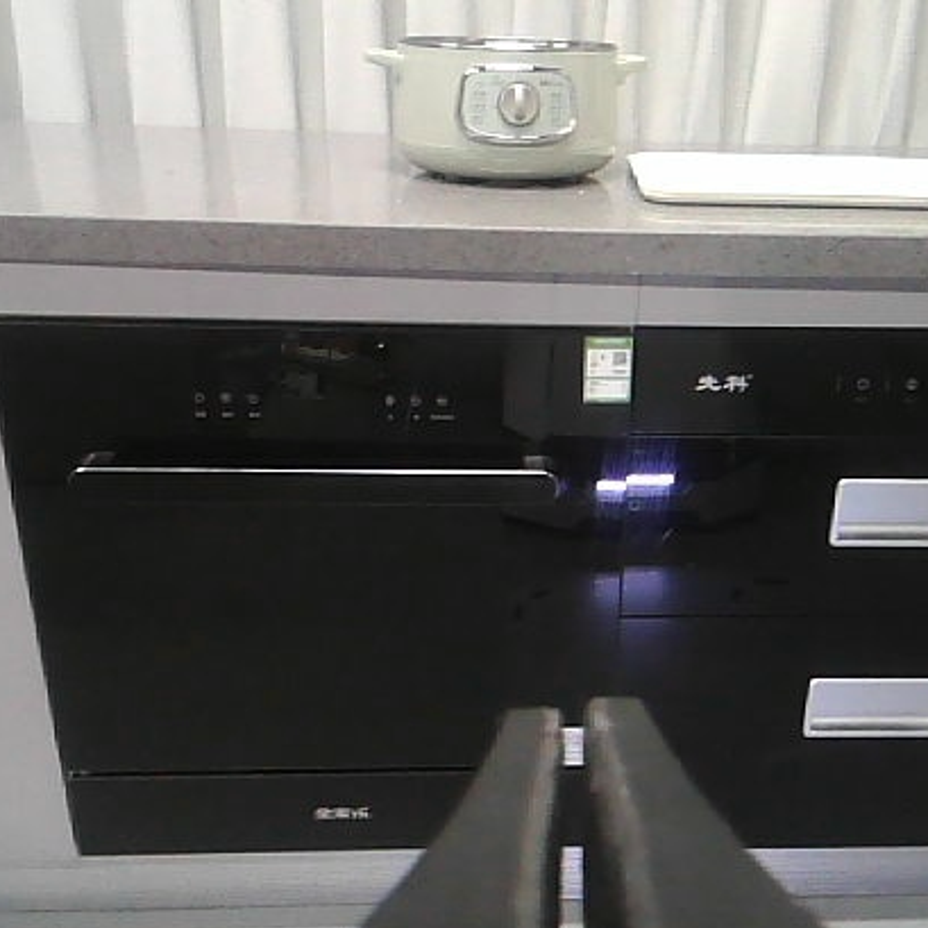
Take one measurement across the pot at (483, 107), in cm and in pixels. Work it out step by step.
True span ≈ 23.5 cm
Opposite edges: (394, 105), (616, 111)
Span in pixels = √((616 − 394)² + (111 − 105)²) = 222 px
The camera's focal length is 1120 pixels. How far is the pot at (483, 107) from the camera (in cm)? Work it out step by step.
Depth = focal length × true span ÷ span in pixels = 1120 × 23.5 ÷ 222 = 118.6 cm
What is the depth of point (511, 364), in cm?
105.0
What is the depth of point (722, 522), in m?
1.131
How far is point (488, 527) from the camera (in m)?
1.115
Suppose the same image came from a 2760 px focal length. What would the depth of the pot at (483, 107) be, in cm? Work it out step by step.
Depth = focal length × true span ÷ span in pixels = 2760 × 23.5 ÷ 222 = 292.2 cm
